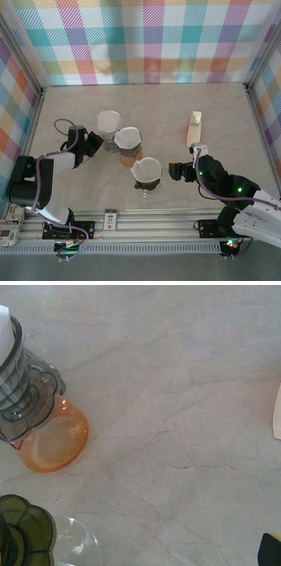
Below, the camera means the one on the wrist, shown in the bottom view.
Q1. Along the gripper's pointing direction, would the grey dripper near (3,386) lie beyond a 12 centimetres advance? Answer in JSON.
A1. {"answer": true}

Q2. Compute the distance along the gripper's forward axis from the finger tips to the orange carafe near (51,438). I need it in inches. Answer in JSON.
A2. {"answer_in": 10.9}

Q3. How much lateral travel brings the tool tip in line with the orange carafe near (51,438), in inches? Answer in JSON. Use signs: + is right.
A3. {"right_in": -4.3}

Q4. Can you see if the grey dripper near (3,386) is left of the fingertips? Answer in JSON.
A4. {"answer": true}

